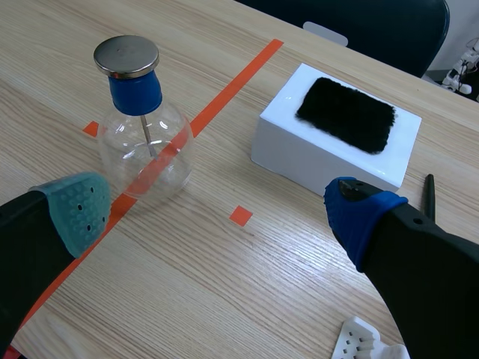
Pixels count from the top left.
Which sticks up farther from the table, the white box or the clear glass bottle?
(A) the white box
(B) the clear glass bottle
(B)
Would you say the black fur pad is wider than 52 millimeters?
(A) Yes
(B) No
(A)
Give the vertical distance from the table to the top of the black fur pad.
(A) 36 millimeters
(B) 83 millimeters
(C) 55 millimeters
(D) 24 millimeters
(B)
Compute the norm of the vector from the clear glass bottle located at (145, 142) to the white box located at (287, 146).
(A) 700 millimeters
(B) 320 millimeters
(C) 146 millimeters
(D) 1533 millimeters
(C)
